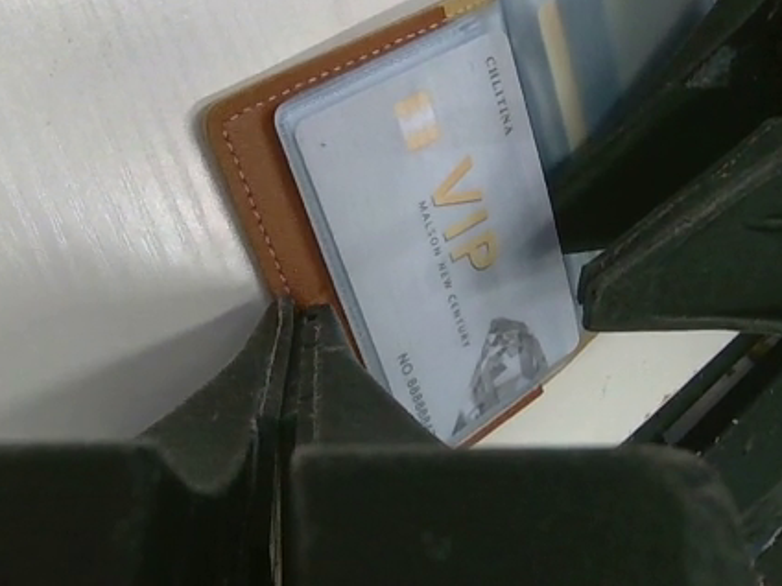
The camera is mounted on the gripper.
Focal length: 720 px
[INFO] the silvery pale-blue VIP card at (414,161) L/R: Right.
